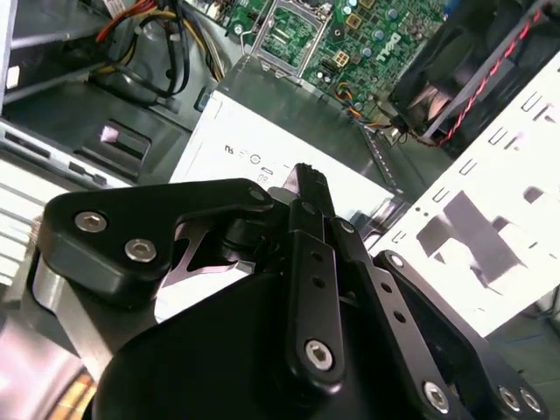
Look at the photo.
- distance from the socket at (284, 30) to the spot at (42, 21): 7.2 inches
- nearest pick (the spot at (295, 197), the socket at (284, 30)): The spot at (295, 197)
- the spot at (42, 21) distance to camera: 9.2 inches
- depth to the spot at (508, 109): 7.2 inches
